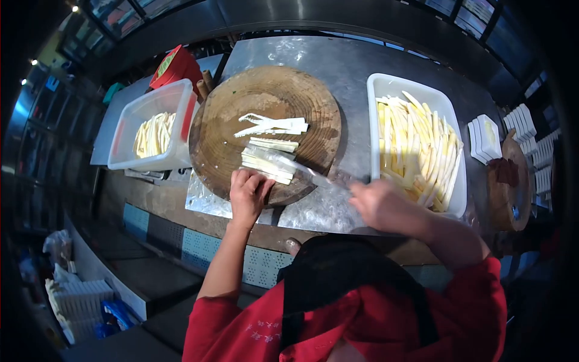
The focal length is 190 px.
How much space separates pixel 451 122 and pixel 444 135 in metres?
0.10

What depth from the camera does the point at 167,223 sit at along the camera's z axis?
1.35 m

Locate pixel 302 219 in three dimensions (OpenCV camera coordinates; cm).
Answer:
(5.2, 10.1, 49.3)

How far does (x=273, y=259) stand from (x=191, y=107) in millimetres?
1067

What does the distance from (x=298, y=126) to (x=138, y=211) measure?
184.8cm

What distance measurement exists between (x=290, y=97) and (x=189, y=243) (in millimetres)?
1308

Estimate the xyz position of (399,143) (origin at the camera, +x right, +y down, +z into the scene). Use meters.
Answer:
(0.304, -0.103, 0.408)

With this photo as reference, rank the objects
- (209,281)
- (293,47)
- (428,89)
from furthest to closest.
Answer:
(293,47) → (428,89) → (209,281)

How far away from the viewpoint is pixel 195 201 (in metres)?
0.54

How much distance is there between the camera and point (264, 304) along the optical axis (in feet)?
0.73

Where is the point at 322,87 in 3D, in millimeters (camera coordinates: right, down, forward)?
(104, -252, 439)

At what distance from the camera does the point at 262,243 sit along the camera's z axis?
4.058ft

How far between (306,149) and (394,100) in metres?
0.34

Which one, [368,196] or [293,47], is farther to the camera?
[293,47]

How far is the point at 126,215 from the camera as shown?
4.663 ft

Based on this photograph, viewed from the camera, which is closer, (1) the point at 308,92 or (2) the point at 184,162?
(1) the point at 308,92

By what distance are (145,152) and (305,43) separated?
0.76 m

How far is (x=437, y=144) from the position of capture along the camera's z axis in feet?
1.12

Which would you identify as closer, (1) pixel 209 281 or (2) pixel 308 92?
(1) pixel 209 281

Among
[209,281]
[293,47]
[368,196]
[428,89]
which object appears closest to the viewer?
[368,196]

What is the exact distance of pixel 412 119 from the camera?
396 mm

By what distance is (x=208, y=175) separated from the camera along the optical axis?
435mm

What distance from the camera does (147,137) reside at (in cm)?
52.5
